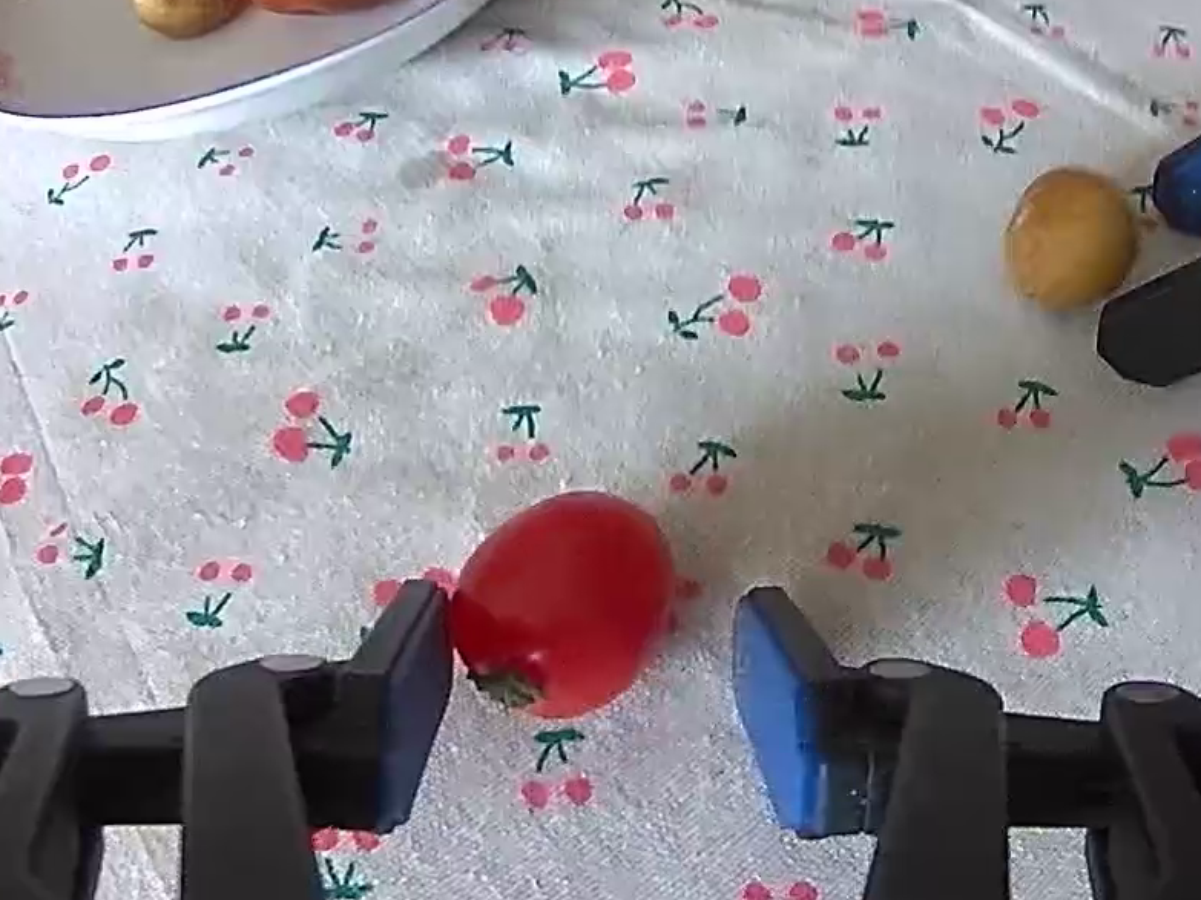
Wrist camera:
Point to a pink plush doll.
Not in the image.
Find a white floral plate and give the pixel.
(78, 49)
